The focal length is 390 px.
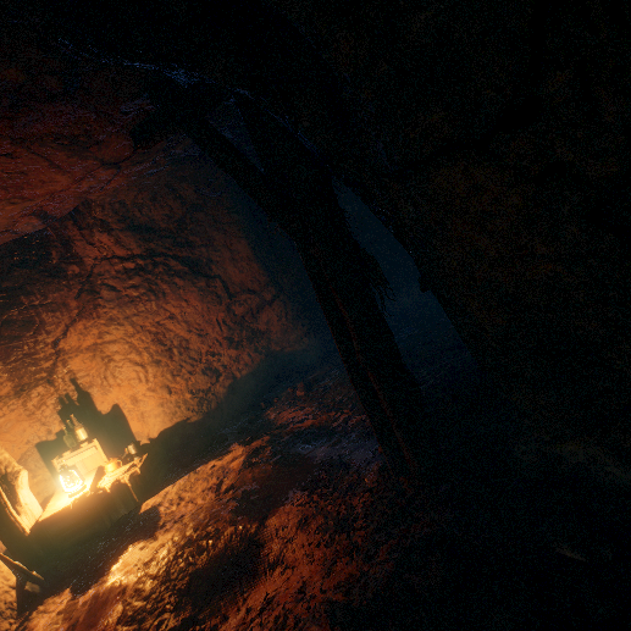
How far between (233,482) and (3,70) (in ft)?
15.7

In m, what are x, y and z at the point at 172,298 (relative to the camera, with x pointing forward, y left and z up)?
(7.58, 2.71, 0.34)

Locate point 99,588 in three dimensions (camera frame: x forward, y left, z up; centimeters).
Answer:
(435, 225, -284)

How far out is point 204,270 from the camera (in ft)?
25.6

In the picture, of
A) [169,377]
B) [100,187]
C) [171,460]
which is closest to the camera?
[100,187]

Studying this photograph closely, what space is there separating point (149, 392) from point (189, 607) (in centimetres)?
434

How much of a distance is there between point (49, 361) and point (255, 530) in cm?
515

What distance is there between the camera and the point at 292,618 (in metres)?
3.11

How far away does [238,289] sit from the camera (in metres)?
8.18

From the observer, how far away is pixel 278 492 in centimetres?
467

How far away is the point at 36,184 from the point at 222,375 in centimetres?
452

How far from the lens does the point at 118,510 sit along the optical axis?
19.5ft

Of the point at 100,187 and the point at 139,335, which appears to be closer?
the point at 100,187

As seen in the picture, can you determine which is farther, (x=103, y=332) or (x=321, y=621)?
(x=103, y=332)

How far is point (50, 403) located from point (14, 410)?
0.50 meters

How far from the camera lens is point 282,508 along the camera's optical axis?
173 inches

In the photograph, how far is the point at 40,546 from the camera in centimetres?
563

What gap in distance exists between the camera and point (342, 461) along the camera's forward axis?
479cm

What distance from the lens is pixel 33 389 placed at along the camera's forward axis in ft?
23.0

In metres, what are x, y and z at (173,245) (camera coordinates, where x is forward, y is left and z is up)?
(7.53, 2.68, 1.34)

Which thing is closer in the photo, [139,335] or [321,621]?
[321,621]

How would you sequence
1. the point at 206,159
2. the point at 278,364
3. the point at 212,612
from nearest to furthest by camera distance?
the point at 212,612, the point at 206,159, the point at 278,364

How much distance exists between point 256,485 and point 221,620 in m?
1.56
